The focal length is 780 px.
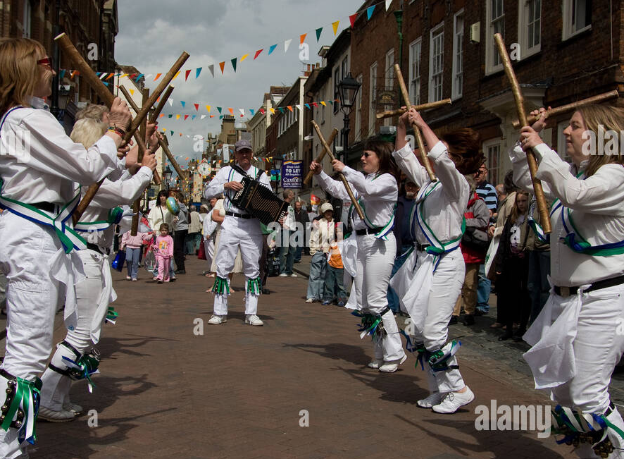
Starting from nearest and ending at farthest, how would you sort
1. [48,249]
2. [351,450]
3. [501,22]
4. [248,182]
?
[48,249] → [351,450] → [248,182] → [501,22]

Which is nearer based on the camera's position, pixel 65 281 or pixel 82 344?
pixel 65 281

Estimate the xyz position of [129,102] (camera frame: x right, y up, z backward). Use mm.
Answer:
(-1258, 871, -5403)

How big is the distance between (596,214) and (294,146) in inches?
1935

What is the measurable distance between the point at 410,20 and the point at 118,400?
21645 mm

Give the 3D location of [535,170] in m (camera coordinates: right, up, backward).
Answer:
(1.19, 0.31, -4.17)

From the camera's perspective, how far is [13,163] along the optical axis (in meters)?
3.77

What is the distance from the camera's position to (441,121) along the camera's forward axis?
860 inches

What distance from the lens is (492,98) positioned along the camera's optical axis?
56.0ft

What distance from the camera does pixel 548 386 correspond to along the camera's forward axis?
165 inches

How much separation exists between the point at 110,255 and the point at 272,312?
6.34m

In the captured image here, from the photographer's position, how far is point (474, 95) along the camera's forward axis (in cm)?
1964

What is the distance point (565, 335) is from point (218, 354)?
4560mm

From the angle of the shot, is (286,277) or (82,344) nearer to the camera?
(82,344)

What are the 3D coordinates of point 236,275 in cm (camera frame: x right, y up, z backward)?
(-187, -114, -1934)

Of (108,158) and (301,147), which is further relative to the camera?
(301,147)

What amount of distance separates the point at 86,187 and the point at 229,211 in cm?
536

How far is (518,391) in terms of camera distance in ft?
21.8

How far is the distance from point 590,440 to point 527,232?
5.30 meters

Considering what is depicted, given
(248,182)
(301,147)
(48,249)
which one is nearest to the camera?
(48,249)

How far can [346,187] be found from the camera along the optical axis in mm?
7941

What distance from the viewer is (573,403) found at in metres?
4.11

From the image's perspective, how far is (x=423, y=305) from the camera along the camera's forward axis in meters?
5.78
